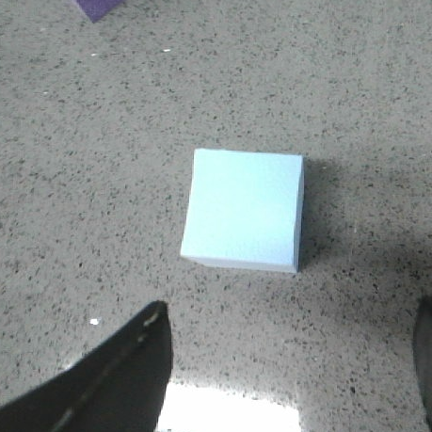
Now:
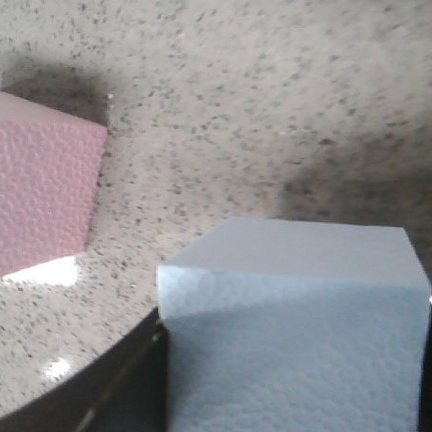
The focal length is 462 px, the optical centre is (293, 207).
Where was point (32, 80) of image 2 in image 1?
out of view
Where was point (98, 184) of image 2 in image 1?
out of view
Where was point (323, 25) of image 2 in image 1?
[75, 47]
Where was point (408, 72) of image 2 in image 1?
[110, 77]
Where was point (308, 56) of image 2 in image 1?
[64, 59]
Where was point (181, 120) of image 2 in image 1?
out of view
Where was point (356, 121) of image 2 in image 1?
[79, 94]
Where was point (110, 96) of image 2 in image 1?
out of view
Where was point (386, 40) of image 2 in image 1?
[104, 60]
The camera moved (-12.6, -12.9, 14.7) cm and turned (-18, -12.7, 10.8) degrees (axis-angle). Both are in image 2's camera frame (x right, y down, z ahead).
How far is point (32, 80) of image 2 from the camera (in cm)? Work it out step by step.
Match in image 1: out of view, so can't triangulate
Depth by eye ≈ 21.3 cm
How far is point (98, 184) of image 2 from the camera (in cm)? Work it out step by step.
Match in image 1: out of view, so can't triangulate
Depth by eye ≈ 21.0 cm
